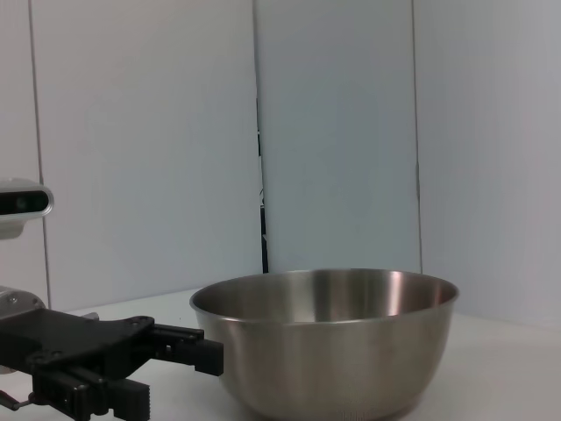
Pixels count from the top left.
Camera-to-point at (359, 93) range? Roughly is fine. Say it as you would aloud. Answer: Eight hundred forty-four millimetres.
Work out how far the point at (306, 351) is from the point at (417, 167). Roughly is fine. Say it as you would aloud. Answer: Four hundred sixty-six millimetres.
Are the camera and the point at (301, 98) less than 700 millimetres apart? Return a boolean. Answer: False
